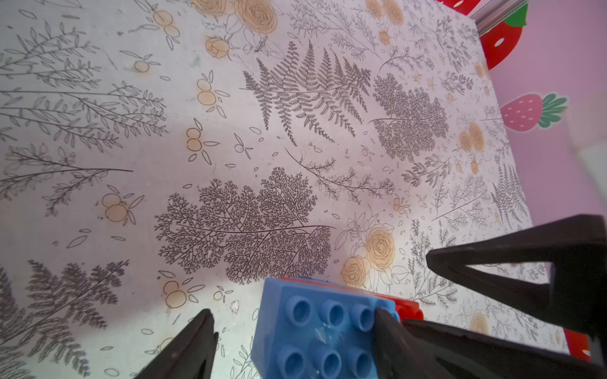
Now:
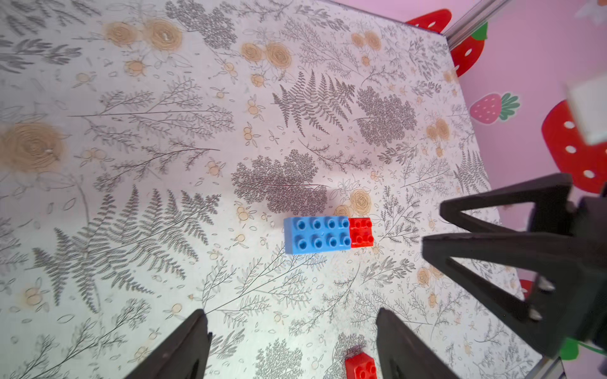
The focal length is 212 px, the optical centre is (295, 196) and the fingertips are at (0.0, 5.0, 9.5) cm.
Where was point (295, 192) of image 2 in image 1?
[279, 242]
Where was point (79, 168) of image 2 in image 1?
out of view
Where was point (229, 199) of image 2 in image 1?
[147, 269]
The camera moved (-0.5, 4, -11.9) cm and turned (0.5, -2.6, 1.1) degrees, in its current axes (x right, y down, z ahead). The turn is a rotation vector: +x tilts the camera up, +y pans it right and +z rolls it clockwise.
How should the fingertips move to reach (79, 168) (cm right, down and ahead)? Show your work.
In image 1: out of view, so can't triangulate
Depth ≈ 20.1 cm
Right of the camera = (x − centre x) × depth / focal length = (79 − 295) × 20.1 / 212 = -20.5 cm
Down from the camera = (y − centre y) × depth / focal length = (168 − 196) × 20.1 / 212 = -2.7 cm
Offset = (right, down, depth) − fingertips = (-20.5, -2.7, 20.1) − (0.0, 5.0, 9.5) = (-20.5, -7.7, 10.6) cm
Would closing now pinch that exact spot? no
